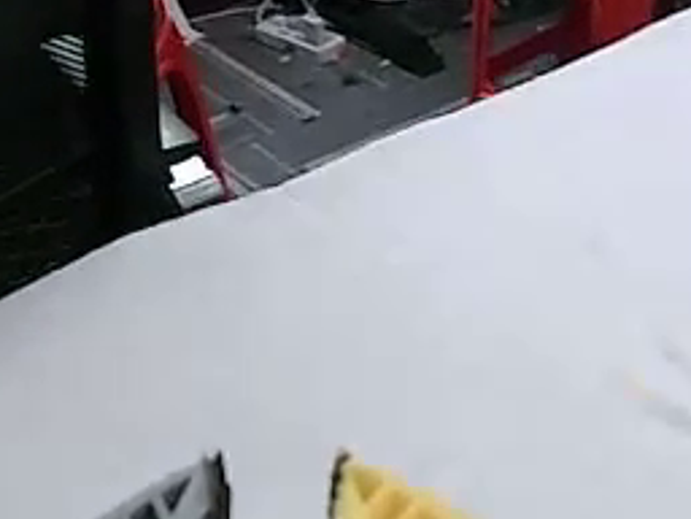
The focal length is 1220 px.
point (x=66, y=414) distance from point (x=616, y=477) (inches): 6
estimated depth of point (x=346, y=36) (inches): 80
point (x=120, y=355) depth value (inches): 15
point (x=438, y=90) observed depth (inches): 74
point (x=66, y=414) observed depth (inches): 14
